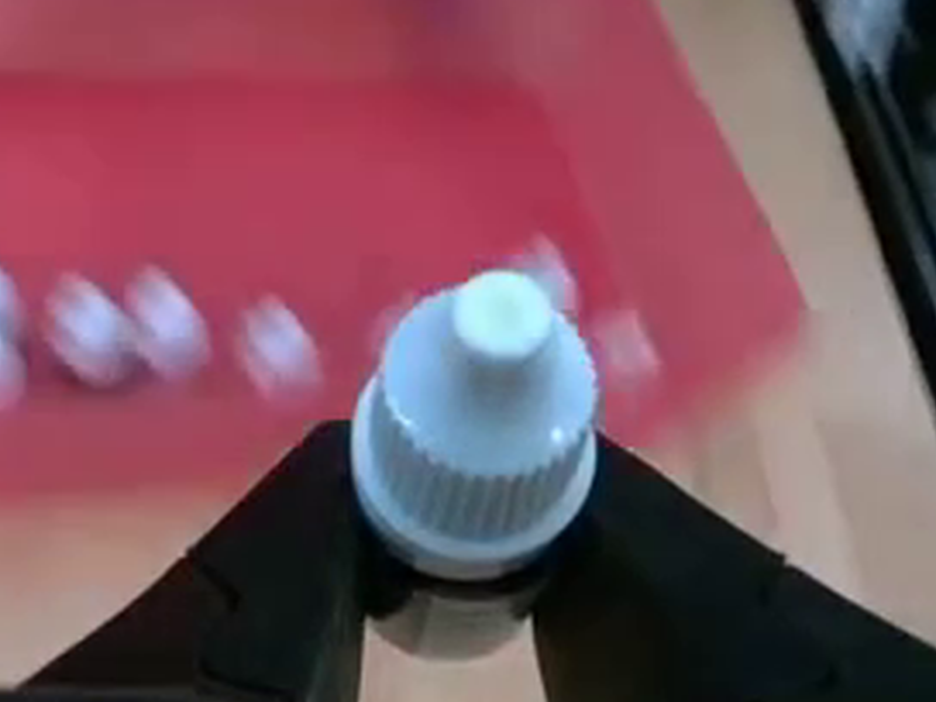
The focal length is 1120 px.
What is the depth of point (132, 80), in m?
0.406
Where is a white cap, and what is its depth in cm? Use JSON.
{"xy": [483, 394], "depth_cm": 7.4}
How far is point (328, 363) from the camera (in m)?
0.348
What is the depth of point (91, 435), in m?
0.268
